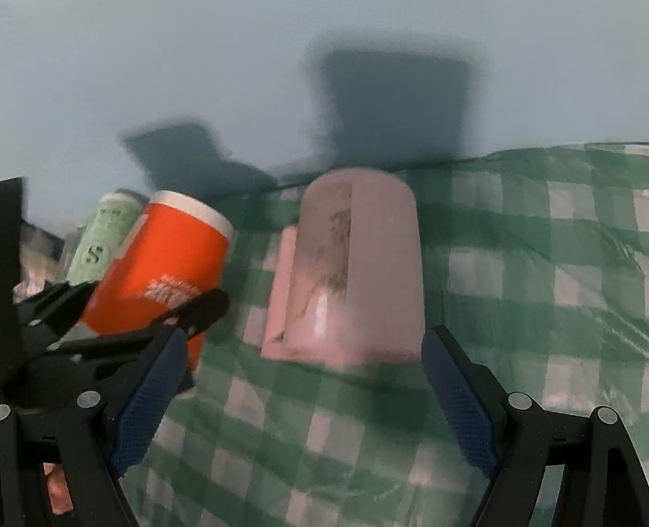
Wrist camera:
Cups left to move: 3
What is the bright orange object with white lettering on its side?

It is a cup.

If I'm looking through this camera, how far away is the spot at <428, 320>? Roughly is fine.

approximately 8 inches

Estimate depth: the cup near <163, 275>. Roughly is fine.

approximately 6 inches

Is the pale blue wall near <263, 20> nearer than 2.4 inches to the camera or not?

no

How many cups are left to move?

There are 3 cups left to move.

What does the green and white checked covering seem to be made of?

It seems to be made of thin, shiny plastic.

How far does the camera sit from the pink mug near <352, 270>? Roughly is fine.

approximately 6 inches

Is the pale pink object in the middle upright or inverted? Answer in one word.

Inverted

